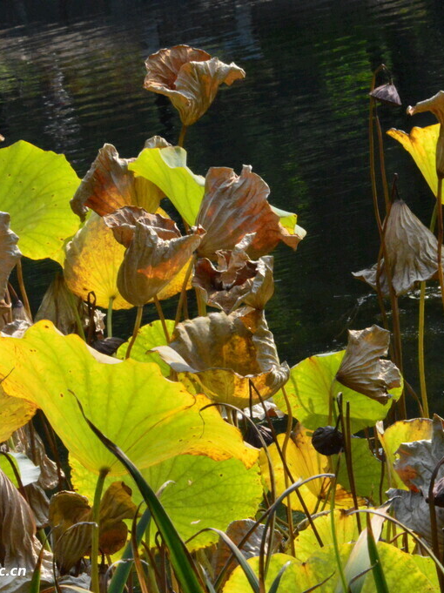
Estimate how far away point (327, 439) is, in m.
5.725
